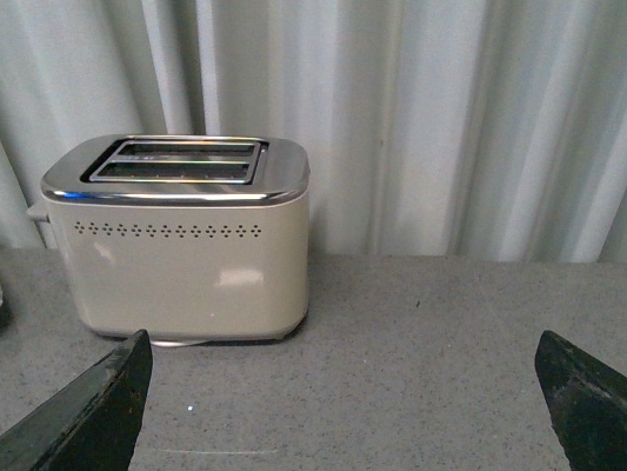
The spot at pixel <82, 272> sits 43.8 cm from the camera.
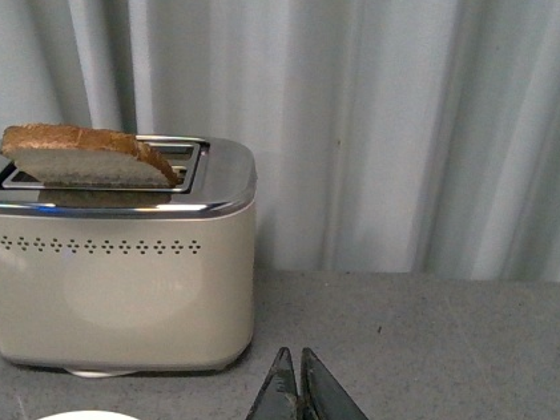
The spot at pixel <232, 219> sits 40.5 cm from the camera.
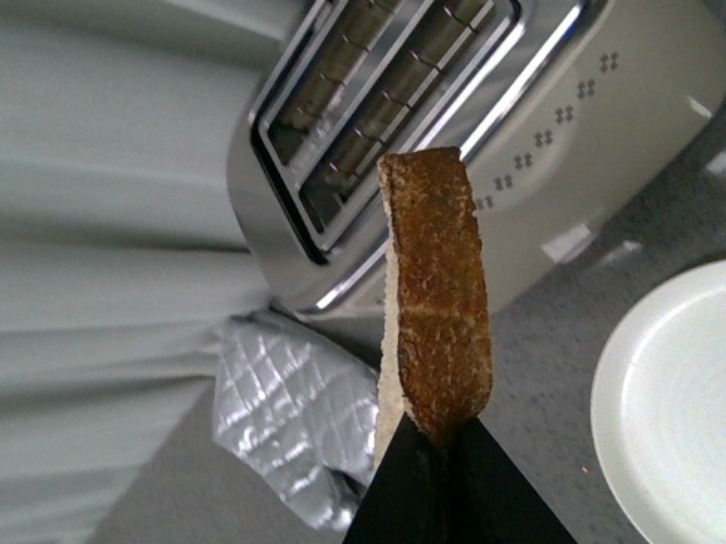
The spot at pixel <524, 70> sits 23.2 cm from the camera.
